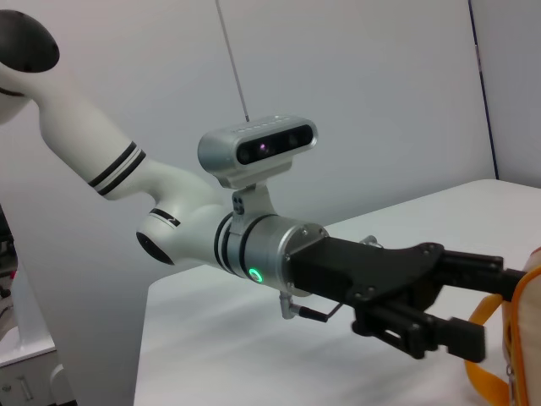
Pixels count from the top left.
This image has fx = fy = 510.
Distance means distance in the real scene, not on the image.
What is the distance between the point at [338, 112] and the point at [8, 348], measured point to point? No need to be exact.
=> 1.73 meters
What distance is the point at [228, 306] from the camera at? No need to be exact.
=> 0.68 meters
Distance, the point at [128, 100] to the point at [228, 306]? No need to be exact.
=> 0.38 meters
